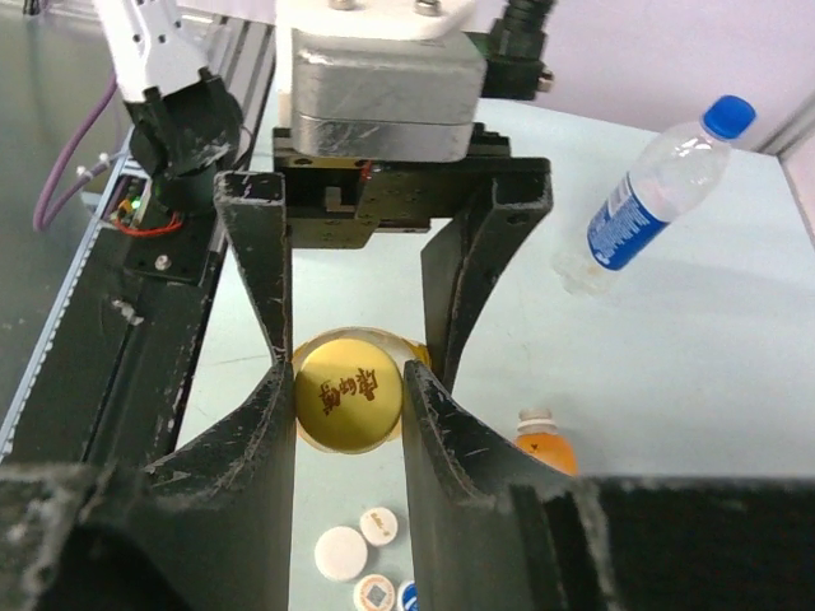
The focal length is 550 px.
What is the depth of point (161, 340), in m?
0.485
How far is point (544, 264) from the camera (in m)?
0.600
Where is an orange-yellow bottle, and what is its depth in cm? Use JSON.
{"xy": [538, 439], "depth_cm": 44.3}
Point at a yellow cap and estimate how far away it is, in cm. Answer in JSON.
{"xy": [347, 376], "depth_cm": 13.4}
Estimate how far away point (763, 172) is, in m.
0.743
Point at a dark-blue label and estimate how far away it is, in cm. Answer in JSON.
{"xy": [624, 228], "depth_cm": 49.2}
